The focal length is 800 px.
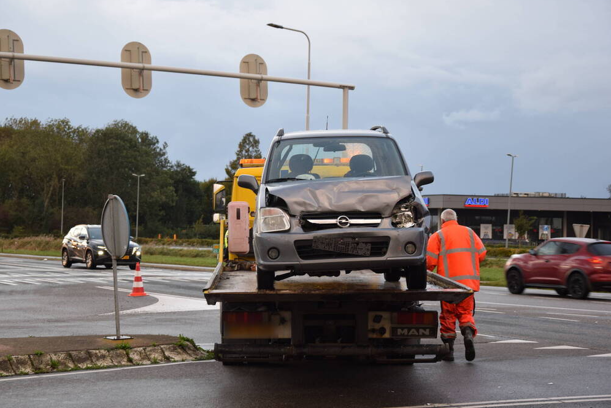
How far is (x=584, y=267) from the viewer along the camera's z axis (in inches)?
781

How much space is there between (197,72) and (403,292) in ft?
45.3

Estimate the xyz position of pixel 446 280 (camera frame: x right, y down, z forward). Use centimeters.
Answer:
(142, 77, 808)

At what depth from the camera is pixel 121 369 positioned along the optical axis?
869 cm

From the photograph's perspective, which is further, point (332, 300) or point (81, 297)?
point (81, 297)

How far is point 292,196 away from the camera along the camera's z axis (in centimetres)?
732

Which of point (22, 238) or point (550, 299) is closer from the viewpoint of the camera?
point (550, 299)

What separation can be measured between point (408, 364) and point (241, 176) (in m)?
2.92

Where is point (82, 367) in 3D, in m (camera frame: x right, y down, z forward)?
(-2.42, 1.78, 8.69)

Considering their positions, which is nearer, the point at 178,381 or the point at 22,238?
the point at 178,381

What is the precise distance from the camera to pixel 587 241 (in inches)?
807

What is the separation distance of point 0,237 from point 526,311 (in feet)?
226

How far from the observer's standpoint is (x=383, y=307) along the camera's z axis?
289 inches

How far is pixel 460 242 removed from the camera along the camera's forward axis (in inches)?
383

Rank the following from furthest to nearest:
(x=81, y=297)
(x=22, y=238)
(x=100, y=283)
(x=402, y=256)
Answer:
1. (x=22, y=238)
2. (x=100, y=283)
3. (x=81, y=297)
4. (x=402, y=256)

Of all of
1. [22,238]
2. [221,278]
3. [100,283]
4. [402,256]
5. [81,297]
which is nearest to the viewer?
[402,256]

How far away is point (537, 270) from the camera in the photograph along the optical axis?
69.6 feet

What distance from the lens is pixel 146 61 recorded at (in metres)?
18.7

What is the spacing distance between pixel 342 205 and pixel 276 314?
1151 mm

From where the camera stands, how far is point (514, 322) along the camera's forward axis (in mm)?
13931

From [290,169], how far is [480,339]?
4592 mm

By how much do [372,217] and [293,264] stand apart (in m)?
0.83

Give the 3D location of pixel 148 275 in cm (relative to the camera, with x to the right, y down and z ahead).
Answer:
(-530, 242, 2701)
